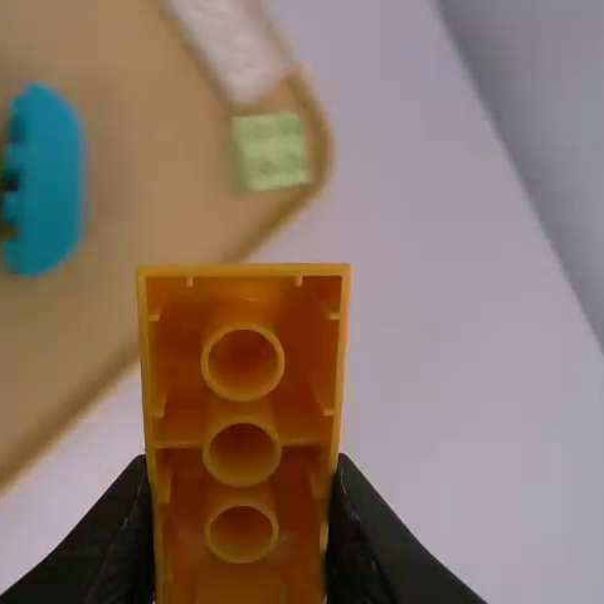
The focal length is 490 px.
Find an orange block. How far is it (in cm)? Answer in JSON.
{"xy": [242, 340], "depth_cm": 7.7}
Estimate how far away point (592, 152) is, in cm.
30.9
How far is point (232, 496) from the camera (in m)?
0.078
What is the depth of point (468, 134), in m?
0.309
